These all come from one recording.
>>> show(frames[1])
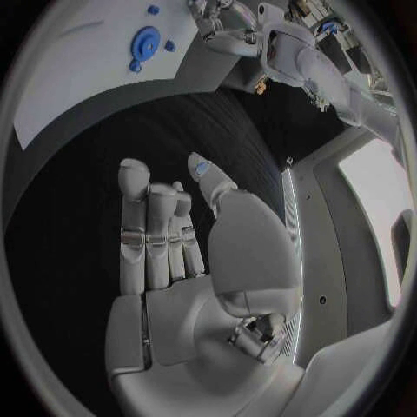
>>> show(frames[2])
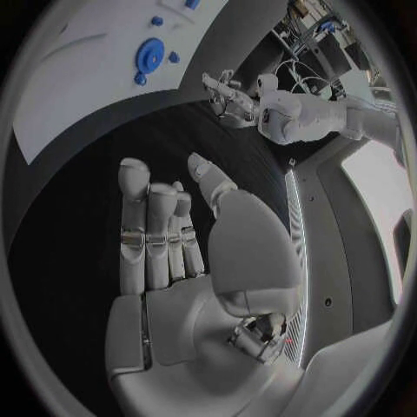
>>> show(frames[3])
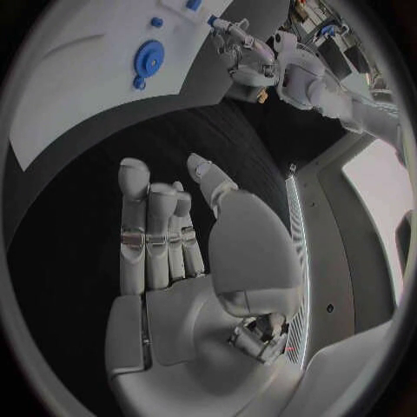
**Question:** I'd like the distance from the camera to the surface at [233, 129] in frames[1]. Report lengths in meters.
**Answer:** ~1.4 meters

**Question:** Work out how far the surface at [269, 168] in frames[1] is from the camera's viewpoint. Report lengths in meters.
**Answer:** ~2.0 meters

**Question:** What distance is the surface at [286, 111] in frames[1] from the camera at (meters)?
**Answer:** ~1.8 meters

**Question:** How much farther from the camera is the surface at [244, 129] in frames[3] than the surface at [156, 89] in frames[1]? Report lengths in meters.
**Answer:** 1.5 meters

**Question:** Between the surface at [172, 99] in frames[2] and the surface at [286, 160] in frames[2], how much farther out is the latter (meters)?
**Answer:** ~2.1 meters

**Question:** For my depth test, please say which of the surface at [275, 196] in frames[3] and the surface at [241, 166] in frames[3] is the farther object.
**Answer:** the surface at [275, 196] in frames[3]

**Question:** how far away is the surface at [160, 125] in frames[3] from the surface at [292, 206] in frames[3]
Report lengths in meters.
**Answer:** ~2.5 meters

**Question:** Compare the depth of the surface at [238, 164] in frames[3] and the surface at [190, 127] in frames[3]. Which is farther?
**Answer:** the surface at [238, 164] in frames[3]

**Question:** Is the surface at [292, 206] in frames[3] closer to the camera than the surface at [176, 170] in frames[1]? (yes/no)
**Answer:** no

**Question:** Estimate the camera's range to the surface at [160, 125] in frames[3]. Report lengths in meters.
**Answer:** ~0.8 meters

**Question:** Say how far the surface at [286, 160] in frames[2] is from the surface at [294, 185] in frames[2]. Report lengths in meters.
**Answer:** ~0.6 meters

